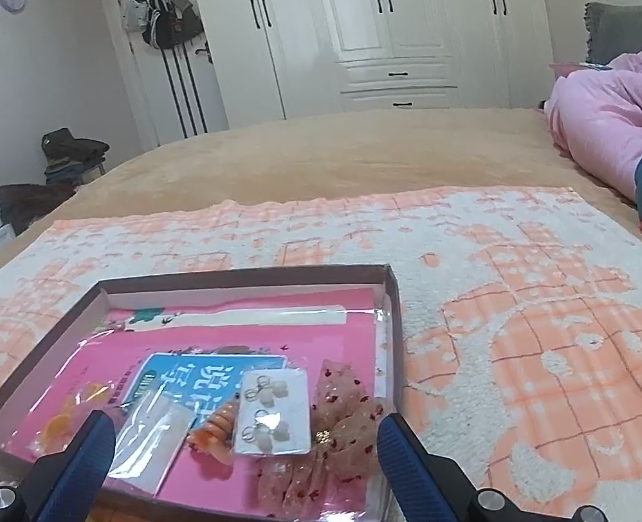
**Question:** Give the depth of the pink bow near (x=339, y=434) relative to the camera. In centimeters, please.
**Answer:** 19.5cm, roughly.

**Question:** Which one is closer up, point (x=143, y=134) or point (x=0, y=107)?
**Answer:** Point (x=0, y=107) is closer.

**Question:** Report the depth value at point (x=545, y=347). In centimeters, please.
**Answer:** Its depth is about 27.1cm.

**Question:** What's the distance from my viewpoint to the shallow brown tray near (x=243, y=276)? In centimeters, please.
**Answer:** 35.6cm or so.

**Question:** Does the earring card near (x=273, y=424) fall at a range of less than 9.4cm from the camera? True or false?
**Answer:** False.

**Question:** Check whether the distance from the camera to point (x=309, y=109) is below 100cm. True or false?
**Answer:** False.

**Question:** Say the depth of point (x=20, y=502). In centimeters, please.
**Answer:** It's about 5.1cm away.

